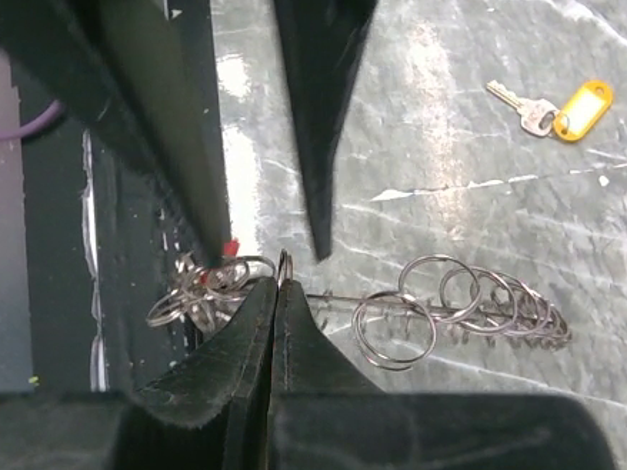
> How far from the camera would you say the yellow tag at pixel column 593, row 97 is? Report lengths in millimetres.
Its depth is about 375 mm.
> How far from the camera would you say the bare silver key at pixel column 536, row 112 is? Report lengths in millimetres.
Its depth is about 380 mm.
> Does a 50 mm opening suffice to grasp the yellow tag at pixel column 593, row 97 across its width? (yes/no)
Yes
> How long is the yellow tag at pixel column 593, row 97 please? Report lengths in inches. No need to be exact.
2 in or so.
